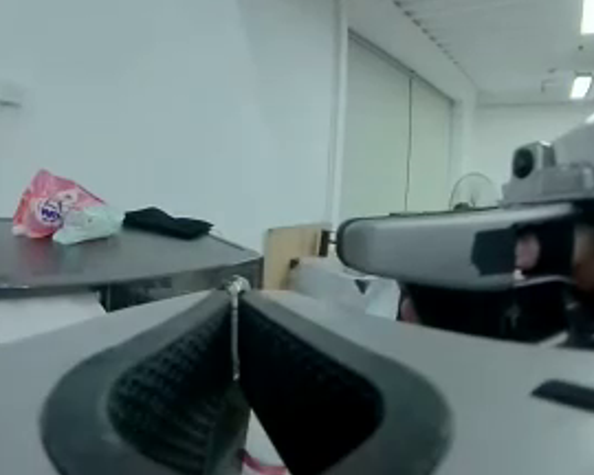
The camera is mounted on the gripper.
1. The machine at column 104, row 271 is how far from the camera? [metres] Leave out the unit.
0.572
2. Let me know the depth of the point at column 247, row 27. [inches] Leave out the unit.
60.5
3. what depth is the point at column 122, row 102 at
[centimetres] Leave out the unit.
114.7
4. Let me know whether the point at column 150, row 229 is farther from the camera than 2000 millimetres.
No.
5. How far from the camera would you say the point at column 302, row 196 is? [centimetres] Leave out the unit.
216.7
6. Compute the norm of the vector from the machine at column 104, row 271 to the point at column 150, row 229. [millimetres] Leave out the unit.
380
